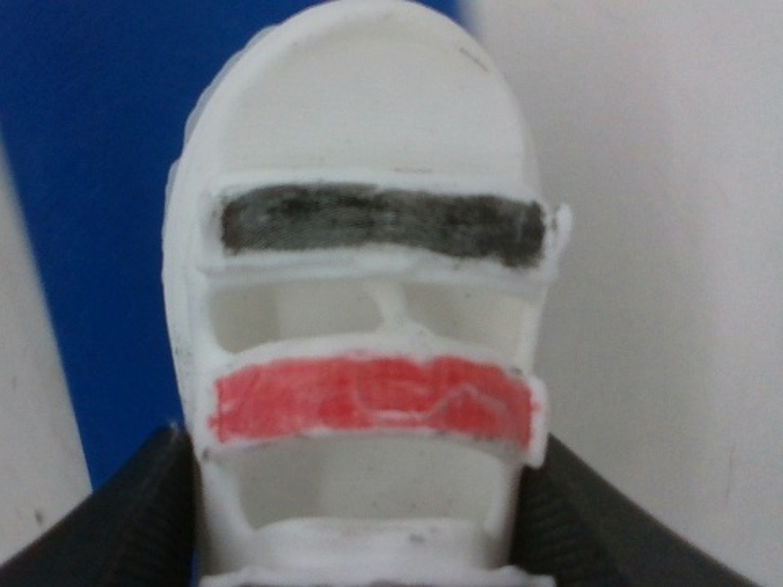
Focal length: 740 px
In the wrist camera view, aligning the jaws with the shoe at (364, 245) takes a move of 0.1 centimeters to the right and 4.6 centimeters up.
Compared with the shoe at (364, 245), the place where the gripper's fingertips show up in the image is lower.
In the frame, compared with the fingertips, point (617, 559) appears lower.
